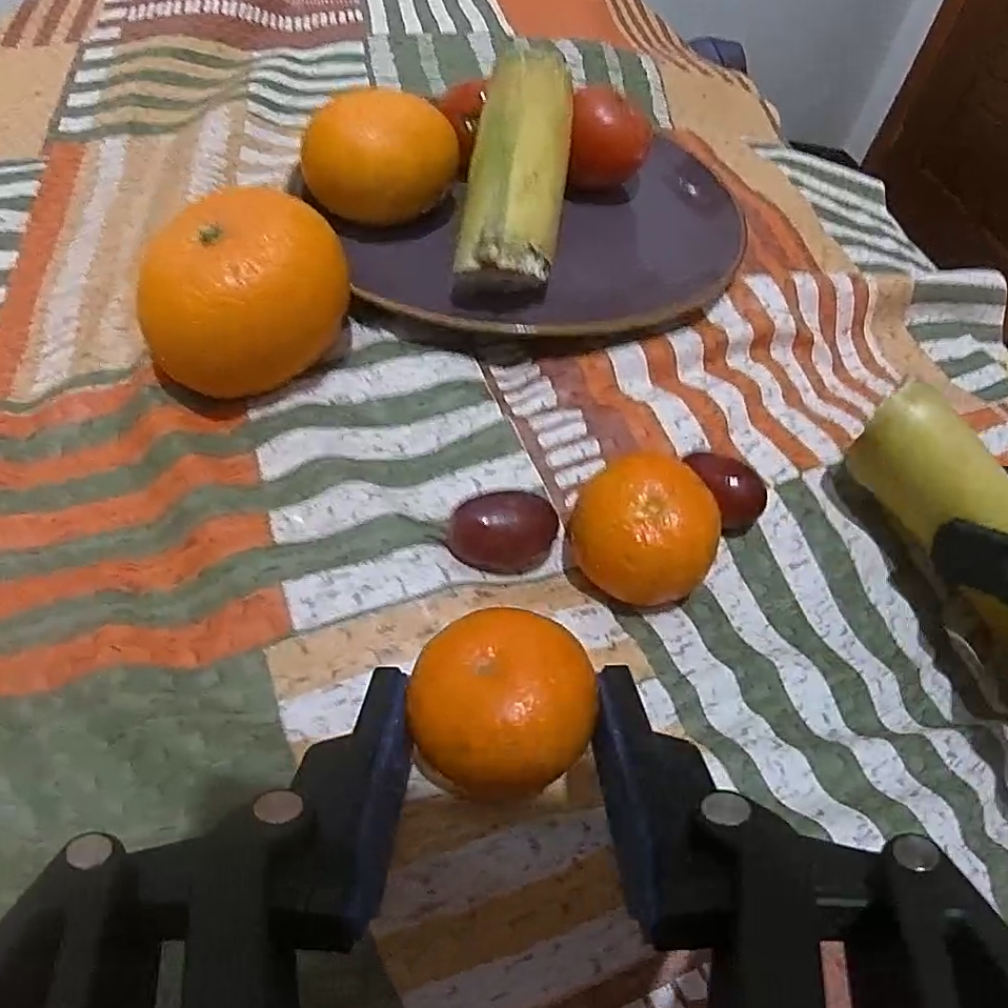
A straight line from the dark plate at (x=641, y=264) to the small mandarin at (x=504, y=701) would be 8 in long.
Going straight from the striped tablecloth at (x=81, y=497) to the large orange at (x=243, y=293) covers 3 in.
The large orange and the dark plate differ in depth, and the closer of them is the large orange.
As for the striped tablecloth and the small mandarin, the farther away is the striped tablecloth.
